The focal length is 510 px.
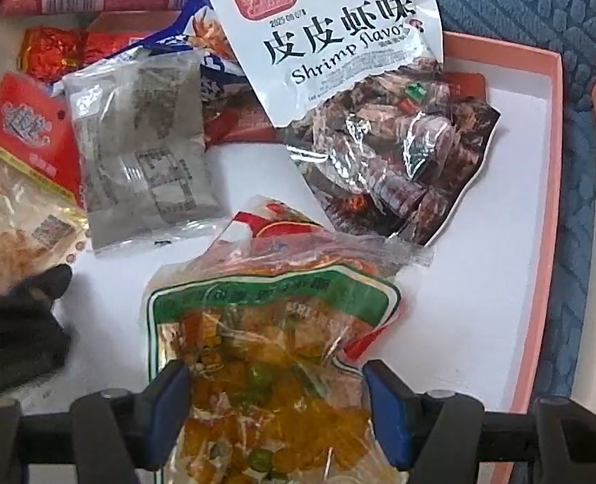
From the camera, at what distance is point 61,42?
297mm

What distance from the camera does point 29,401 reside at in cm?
23.2

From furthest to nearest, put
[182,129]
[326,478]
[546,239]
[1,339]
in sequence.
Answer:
1. [182,129]
2. [546,239]
3. [1,339]
4. [326,478]

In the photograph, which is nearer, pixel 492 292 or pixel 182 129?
pixel 492 292

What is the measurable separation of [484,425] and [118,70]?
243 mm

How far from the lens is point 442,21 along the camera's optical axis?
26.6 centimetres

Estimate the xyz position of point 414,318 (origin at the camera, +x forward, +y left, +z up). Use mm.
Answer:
(218, -51, -33)

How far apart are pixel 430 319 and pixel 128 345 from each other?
0.477ft

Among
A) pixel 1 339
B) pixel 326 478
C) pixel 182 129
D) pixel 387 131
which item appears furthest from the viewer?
pixel 182 129

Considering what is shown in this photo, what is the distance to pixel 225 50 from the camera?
267 mm

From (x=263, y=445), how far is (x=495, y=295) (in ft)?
0.433

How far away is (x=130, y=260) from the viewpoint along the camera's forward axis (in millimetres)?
265

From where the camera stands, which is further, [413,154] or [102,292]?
[102,292]

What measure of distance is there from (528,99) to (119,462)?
0.900 feet

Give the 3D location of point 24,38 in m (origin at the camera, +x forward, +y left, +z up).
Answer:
(0.293, 0.184, 0.140)

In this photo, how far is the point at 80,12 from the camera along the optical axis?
11.99 inches

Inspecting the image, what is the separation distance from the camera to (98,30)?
30.9 centimetres

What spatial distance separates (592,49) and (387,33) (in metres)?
0.114

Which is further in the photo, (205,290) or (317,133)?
(317,133)

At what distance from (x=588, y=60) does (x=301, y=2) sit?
0.163 m

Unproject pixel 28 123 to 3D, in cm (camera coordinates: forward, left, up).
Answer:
(26.7, 15.8, 7.1)

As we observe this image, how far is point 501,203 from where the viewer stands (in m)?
0.238

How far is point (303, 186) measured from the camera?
0.262 meters
